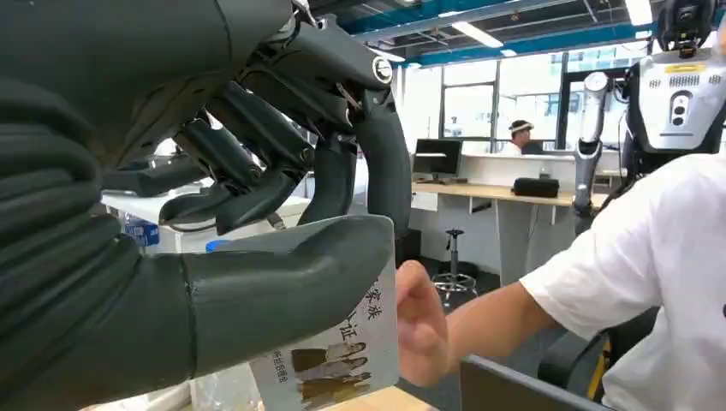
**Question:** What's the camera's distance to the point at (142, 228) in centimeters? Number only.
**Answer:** 76.5

